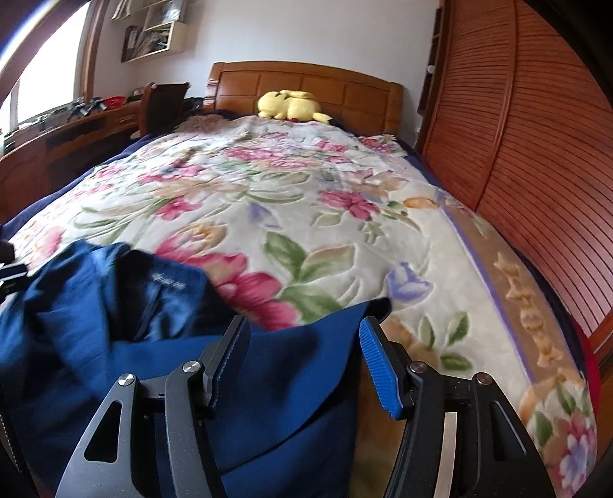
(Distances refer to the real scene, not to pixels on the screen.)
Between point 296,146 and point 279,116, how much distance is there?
1.706ft

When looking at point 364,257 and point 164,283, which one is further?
point 364,257

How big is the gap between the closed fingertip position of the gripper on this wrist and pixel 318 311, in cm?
13.6

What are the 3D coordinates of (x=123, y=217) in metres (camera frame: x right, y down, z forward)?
(-0.365, -0.080, 0.353)

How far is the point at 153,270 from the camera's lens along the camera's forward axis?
0.242 meters

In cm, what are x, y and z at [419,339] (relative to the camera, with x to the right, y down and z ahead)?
(12.8, 9.4, 23.4)

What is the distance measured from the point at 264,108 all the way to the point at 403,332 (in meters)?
1.441

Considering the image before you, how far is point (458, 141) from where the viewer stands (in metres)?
0.810

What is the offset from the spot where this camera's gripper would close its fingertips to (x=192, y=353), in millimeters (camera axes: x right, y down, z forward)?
(-92, 39, 30)

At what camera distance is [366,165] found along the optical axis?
735 mm

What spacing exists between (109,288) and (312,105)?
1.414 metres

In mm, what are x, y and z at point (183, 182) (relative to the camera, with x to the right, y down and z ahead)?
(-307, -185, 499)

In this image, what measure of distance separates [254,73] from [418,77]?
1.239 meters

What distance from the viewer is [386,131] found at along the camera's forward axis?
4.731 feet

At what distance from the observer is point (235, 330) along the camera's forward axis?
9.5 centimetres

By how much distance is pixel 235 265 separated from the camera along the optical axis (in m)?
0.303

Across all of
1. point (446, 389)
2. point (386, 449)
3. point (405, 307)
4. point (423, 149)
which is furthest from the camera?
point (423, 149)

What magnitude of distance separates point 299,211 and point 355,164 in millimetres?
417

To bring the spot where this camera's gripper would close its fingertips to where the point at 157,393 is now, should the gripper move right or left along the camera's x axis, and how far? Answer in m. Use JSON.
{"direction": "left", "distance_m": 0.052}

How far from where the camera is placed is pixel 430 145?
1.102 meters

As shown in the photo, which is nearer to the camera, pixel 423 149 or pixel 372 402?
pixel 372 402

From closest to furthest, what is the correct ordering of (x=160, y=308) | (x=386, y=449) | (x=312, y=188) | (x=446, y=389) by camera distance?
(x=446, y=389) → (x=386, y=449) → (x=160, y=308) → (x=312, y=188)

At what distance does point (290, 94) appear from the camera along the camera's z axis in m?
1.189

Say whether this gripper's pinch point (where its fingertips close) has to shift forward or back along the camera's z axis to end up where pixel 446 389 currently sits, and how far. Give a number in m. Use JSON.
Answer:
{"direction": "back", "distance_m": 0.067}

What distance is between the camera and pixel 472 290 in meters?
0.293

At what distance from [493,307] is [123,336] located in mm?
477
